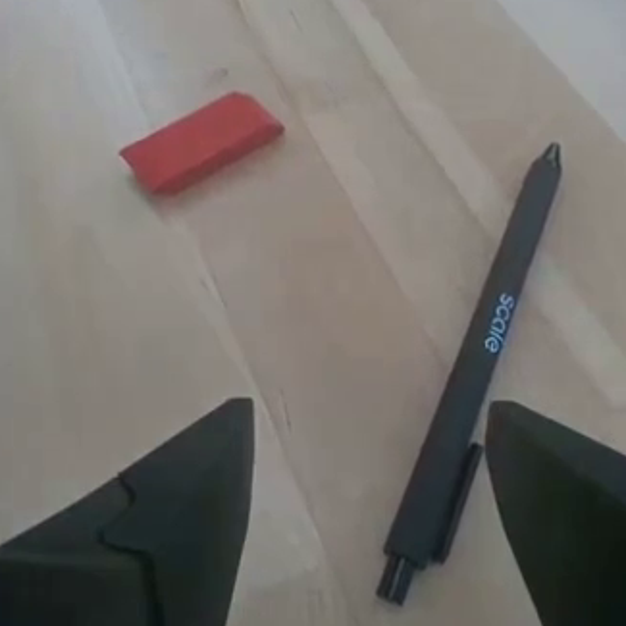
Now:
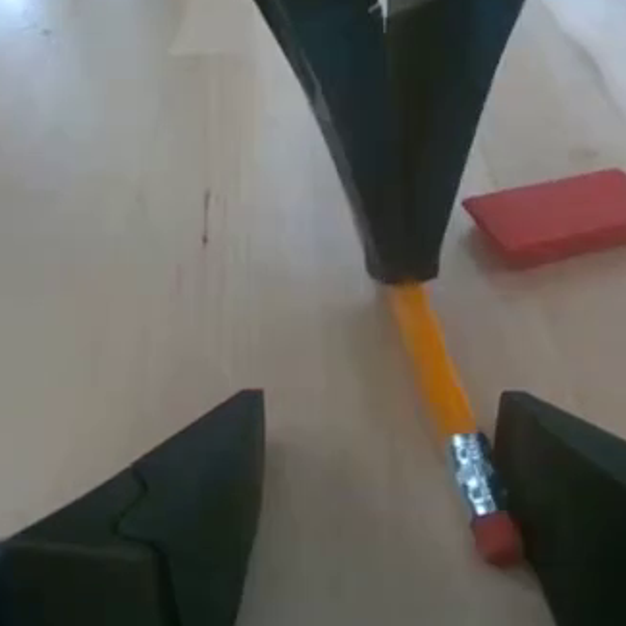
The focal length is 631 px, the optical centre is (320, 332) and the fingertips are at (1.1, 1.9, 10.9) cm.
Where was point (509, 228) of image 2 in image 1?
[155, 169]
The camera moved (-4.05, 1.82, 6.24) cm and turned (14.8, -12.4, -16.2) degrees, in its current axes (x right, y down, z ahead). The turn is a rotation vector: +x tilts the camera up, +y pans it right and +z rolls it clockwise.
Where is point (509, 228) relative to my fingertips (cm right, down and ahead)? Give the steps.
In image 1: (155, 169)
Lens distortion: small
Without the rotation = (155, 169) rotated by (-14.8, 12.4, 16.2) degrees = (324, 318)
Shift in x = 324 - 509 = -185 px
Pixels from centre = 324 - 320 = 4 px
Depth = (focal length × move right - pixels from centre × move ahead) / shift = (631 × (-4.05) - 4 × 6.24) / (-185) = (-2555.55 - 24.96) / (-185) = -2580.51 / (-185) = 13.9 cm
Right of the camera = (x - centre x) × depth / focal length = (509 - 320) × 13.9 / 631 = 4.2 cm
Down from the camera = (y - centre y) × depth / focal length = (228 - 332) × 13.9 / 631 = -2.3 cm
Offset = (right, down, depth) - fingertips = (4.2, -2.3, 13.9) - (1.1, 1.9, 10.9) = (3.1, -4.2, 3.0) cm
Between the fingers? no
